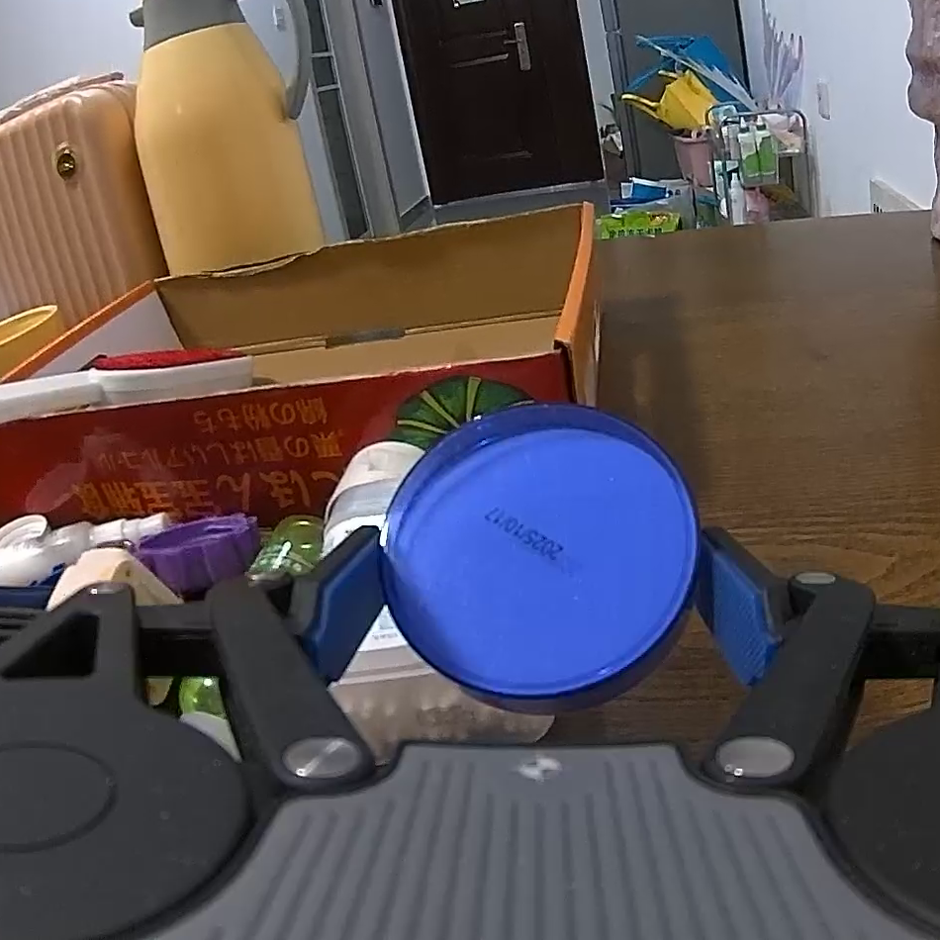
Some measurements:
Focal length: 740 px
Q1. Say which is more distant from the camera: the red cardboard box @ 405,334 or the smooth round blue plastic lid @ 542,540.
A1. the red cardboard box

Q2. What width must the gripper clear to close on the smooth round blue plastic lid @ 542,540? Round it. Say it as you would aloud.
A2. six centimetres

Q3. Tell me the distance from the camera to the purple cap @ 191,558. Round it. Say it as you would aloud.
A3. twenty-five centimetres

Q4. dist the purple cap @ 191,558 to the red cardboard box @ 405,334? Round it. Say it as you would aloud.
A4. twenty-five centimetres

